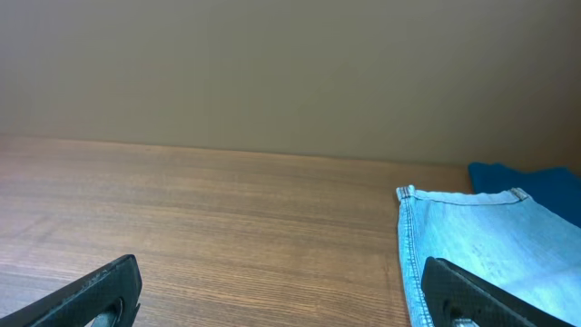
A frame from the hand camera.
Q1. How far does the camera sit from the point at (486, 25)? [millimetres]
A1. 473 millimetres or so.

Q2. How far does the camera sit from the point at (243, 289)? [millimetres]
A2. 313 millimetres or so.

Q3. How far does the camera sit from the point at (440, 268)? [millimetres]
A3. 86 millimetres or so.

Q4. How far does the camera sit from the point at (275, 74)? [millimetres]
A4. 561 millimetres or so.

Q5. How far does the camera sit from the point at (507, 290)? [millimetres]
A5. 307 millimetres or so.

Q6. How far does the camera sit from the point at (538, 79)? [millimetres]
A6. 499 millimetres or so.

